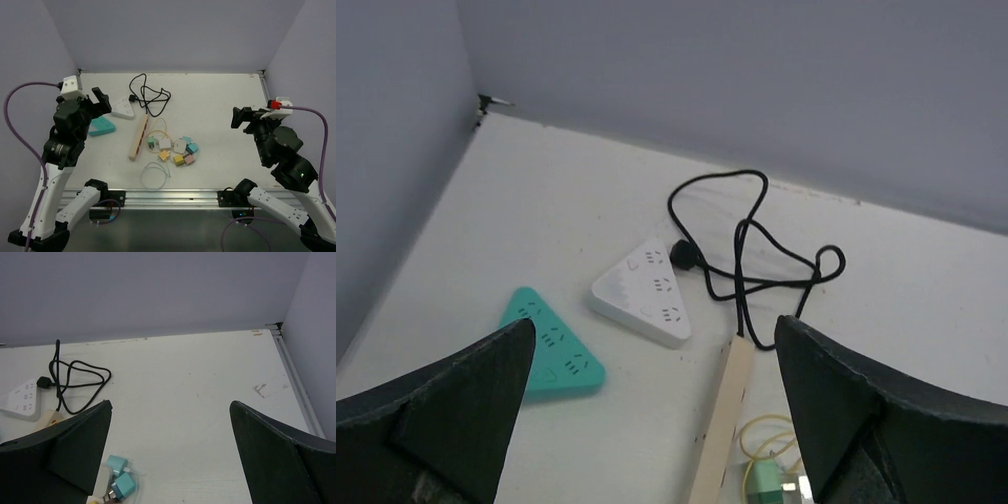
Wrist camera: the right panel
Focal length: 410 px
Input: The white triangular socket at (x=646, y=292) sits on which side of the fingers, left or right? Answer in a sentence.
Output: The lateral correction needed for the white triangular socket at (x=646, y=292) is to the left.
Input: Tell me if the black plug at (x=683, y=253) is further right than the fingers.
Output: yep
Input: Could you estimate how far the white triangular socket at (x=646, y=292) is from the camera in cm? Answer in a sentence.
Output: The white triangular socket at (x=646, y=292) has a depth from the camera of 50.8 centimetres.
Input: i need the depth for the black plug at (x=683, y=253)
In cm, please. Answer in a sentence.
Output: The distance from the camera to the black plug at (x=683, y=253) comes out to 55.7 centimetres.
